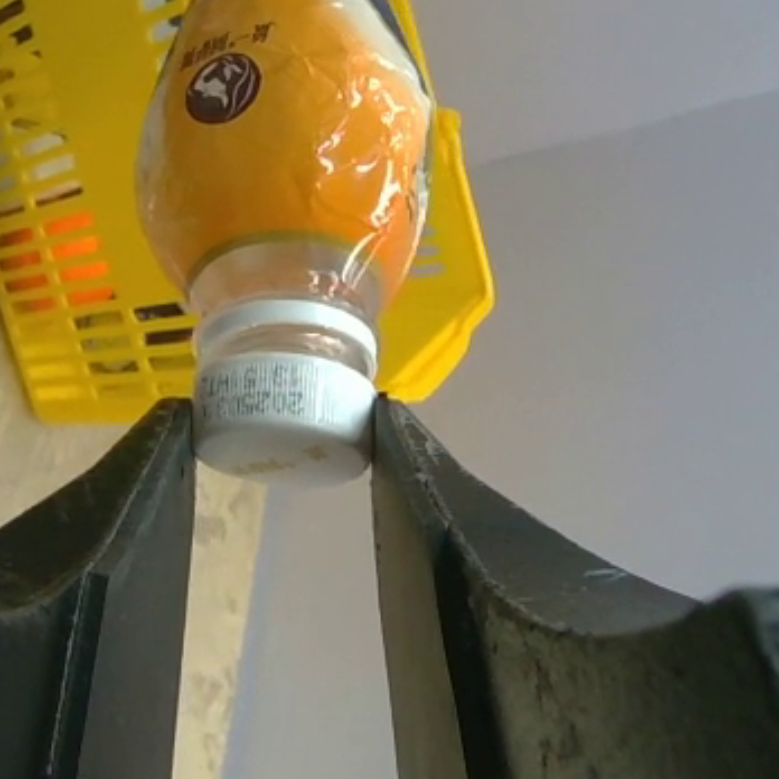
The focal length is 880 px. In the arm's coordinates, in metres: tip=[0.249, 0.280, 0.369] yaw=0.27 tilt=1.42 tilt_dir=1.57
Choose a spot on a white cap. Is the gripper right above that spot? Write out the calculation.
White cap: pixel (280, 417)
Where the gripper would land: left of the picture
Error right in the picture ≈ -0.013 m (measured in the arm's xy plane; from this camera angle, the point appears right of the landing spot)
Error up in the picture ≈ -0.004 m
Picture right, in the arm's axes = (cos(yaw), sin(yaw)) = (cos(0.27), sin(0.27)) = (0.964, 0.267)
Picture up, in the arm's axes = (-sin(yaw), cos(yaw)) = (-0.267, 0.964)
Move = error right × picture right + error up × picture up = -0.013 × (0.964, 0.267) + (-0.004) × (-0.267, 0.964) = (-0.011, -0.007) m
Goal = tip + move = (0.249, 0.280) + (-0.011, -0.007) = (0.238, 0.273) m
Distance to move = √((-0.011)² + (-0.007)²) = 0.013 m
Lined up (within 0.02 m)? 0.013 < 0.02, so yes
